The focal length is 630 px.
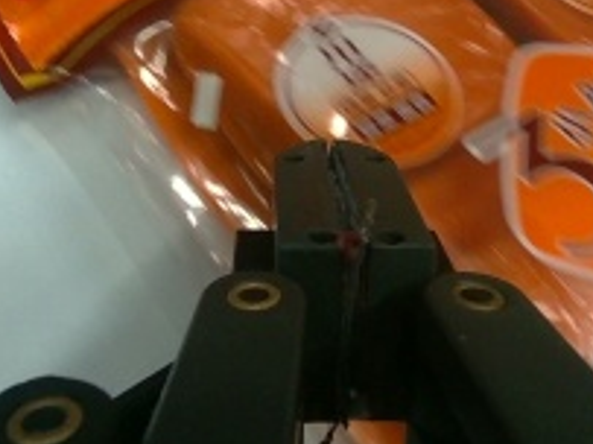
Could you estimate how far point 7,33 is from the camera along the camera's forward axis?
12.9 cm

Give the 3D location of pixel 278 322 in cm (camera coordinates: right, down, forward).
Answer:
(-0.2, 1.1, 6.9)

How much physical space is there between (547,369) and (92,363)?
80mm

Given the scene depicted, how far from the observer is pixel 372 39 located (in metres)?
0.118

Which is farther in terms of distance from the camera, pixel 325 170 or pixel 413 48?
pixel 413 48

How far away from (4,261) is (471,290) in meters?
0.088

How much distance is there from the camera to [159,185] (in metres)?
0.122

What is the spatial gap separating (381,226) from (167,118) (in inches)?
2.12

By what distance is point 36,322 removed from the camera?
4.55 inches

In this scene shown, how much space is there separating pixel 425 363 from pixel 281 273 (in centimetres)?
2.0

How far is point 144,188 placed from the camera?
4.94 inches

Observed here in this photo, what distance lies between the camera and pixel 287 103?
10.8 cm

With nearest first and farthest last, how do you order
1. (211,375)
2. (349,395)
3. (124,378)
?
(211,375) < (349,395) < (124,378)

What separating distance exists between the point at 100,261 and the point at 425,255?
0.226 feet

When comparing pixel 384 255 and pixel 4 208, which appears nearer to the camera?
pixel 384 255

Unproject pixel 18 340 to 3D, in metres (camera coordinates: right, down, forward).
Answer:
(-0.050, 0.021, 0.114)

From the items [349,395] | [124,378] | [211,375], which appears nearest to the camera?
[211,375]

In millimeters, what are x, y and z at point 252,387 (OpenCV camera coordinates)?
(-4, 15, 60)

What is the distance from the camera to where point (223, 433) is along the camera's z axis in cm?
5.4

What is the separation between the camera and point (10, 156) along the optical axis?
12.8 cm

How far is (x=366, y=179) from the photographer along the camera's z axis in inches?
3.52

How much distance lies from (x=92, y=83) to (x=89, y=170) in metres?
0.022

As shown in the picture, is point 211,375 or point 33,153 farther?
point 33,153
